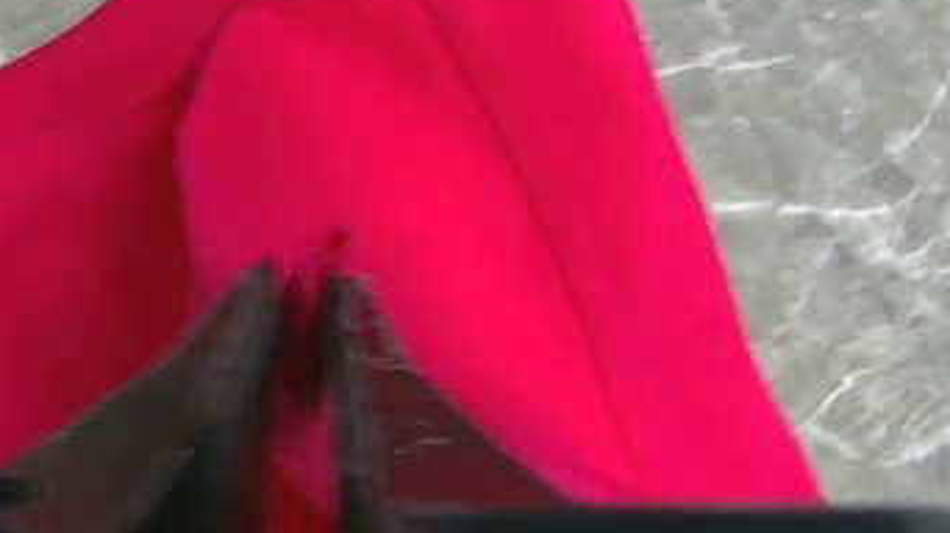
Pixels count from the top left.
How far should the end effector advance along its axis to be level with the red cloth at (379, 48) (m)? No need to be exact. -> 0.10 m.
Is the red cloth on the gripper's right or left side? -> Right.
